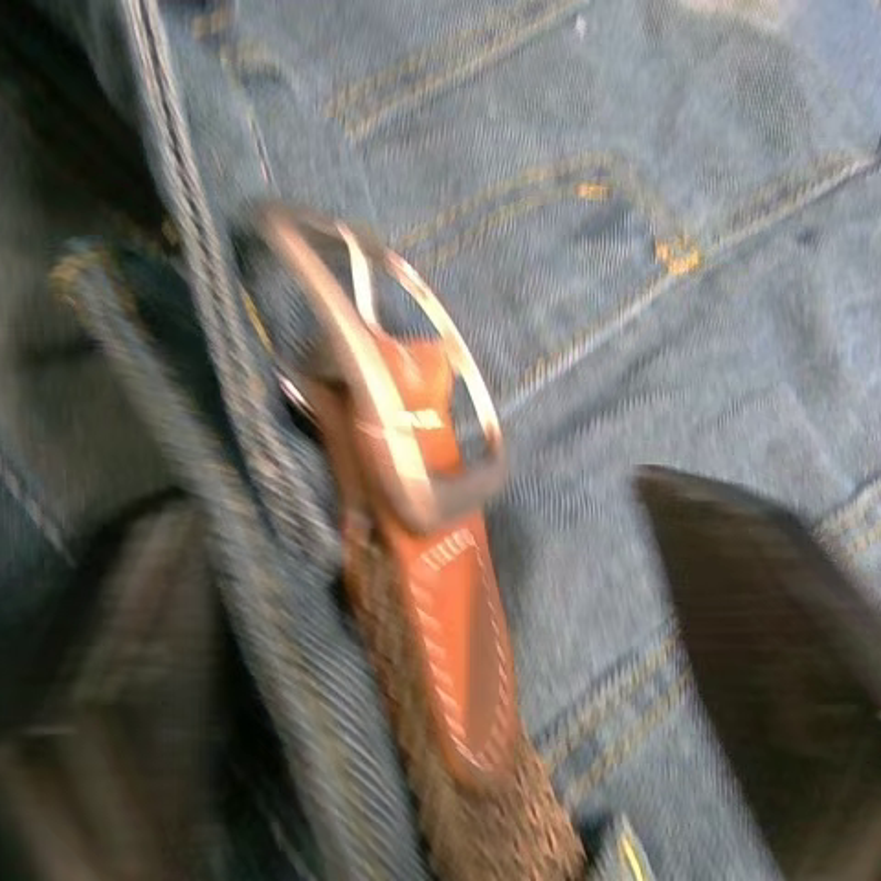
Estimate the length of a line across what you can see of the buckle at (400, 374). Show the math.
Physical size: about 4.4 cm
Edges: (315, 213), (471, 509)
Size in pixels = sqrt((471 - 315)^2 + (509 - 213)^2) = 335 px
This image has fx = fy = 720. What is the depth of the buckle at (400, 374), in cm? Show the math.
Distance = focal length * physical size / size in pixels = 720 * 4.4 / 335 = 9.5 cm
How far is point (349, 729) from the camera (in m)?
0.081
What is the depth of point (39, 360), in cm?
9.8
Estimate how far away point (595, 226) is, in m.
0.173
